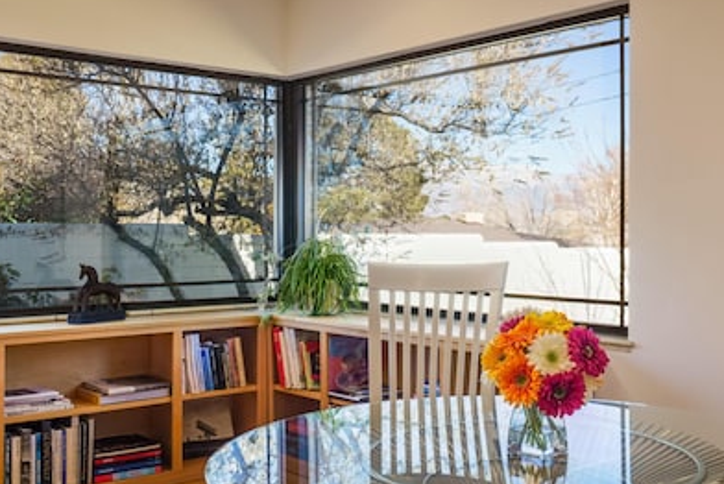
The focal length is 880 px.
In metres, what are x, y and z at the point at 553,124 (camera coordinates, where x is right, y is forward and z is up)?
(0.77, 3.52, 0.48)

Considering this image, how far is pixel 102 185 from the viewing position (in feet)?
14.0

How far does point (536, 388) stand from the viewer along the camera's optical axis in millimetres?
1672

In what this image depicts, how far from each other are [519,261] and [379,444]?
1918 mm

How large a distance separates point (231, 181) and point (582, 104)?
207 centimetres

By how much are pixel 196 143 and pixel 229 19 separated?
26.3 inches

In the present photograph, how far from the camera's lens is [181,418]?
13.8 ft

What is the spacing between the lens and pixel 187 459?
14.1 feet

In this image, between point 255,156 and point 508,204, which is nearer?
point 508,204

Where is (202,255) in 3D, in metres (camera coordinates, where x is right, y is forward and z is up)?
(-0.84, 4.63, -0.07)

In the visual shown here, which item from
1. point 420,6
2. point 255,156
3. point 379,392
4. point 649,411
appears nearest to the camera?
point 649,411

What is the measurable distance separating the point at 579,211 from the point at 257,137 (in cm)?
207

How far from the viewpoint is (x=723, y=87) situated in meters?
2.81

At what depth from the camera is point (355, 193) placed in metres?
4.53

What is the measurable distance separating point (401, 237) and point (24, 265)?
1.75 m

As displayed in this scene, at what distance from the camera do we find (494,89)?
3.79 meters

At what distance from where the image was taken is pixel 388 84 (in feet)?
14.3

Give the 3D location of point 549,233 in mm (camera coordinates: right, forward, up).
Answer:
(765, 3550, 34)

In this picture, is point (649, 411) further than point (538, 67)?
No

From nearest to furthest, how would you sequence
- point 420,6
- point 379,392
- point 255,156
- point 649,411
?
point 649,411
point 379,392
point 420,6
point 255,156

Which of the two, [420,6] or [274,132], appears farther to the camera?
[274,132]

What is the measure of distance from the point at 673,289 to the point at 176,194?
102 inches

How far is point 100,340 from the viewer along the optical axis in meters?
4.21
